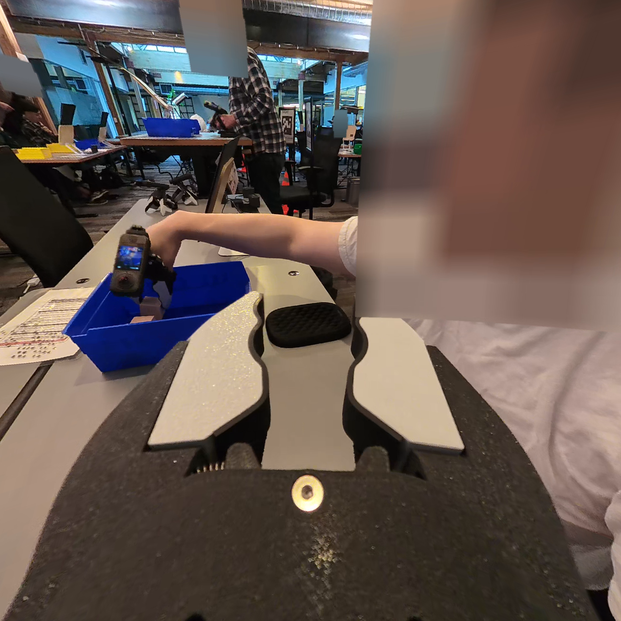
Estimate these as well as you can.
Question: Given 310 millimetres, is the printed sheet at (37,329) nearer the camera than that? Reply YES or NO.
Answer: NO

Question: depth from camera for the grey table at (67,420)
In mm, please. A rough figure will do.
Answer: 387

Question: Which is further into the scene, the blue bin at (141,346) or the spot at (97,588)?
Answer: blue bin at (141,346)

Question: Depth to the spot at (107,65), please. In mm, please. A rough figure will do.
Answer: 4245

Question: Where along the depth axis is the spot at (444,398), counting from the camera in mm? A rough figure will do.
Answer: 73

Question: Now determine: the spot at (591,457) or the spot at (437,366), which is farther from the camera?
Answer: spot at (591,457)

